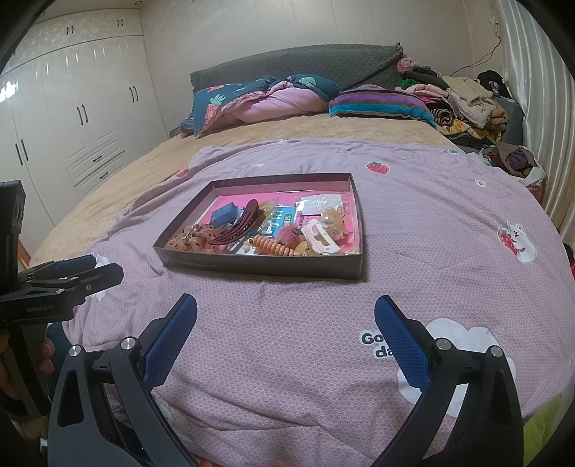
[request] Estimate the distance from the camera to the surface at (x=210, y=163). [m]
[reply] 0.664 m
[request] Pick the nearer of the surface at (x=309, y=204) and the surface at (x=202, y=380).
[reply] the surface at (x=202, y=380)
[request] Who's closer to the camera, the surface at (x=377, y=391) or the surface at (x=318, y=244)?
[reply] the surface at (x=377, y=391)
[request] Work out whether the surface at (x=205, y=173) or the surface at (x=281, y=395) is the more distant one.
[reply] the surface at (x=205, y=173)
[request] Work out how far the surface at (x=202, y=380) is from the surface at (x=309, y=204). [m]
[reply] 0.306 m
